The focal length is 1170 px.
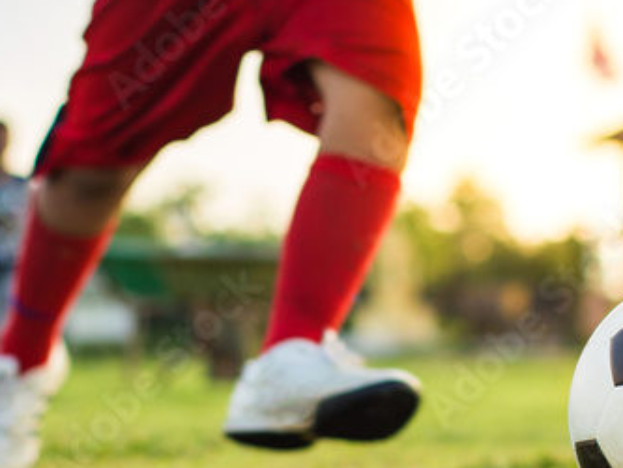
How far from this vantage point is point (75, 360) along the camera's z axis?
21.4 meters

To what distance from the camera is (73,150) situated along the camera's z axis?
3144 mm

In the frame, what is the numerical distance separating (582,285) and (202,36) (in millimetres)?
24862

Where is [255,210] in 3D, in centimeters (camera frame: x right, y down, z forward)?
(-280, -115, 5856)

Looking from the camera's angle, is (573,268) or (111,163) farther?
(573,268)

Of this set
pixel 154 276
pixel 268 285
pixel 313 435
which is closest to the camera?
pixel 313 435

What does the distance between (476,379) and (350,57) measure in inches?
373

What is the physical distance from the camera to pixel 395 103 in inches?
110

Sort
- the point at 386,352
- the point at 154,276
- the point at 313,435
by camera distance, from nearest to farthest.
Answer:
the point at 313,435, the point at 154,276, the point at 386,352

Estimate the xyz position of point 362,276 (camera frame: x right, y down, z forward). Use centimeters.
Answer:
(12, 10, 286)

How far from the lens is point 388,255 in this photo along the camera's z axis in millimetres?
44500

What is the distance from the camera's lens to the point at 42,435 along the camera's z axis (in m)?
4.97

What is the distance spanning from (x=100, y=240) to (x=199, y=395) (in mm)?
5112

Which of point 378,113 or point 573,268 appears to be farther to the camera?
point 573,268

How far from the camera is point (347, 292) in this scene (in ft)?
9.46

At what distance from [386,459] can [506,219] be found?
4647 cm

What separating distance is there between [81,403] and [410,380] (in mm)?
5592

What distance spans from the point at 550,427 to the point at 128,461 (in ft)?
7.43

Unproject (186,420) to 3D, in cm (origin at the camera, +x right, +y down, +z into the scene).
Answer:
(-63, 94, 588)

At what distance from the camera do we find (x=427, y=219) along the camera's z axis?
52.0 meters

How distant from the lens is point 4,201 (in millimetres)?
8668

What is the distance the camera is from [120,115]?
9.92 ft

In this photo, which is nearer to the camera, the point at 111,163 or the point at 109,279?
the point at 111,163
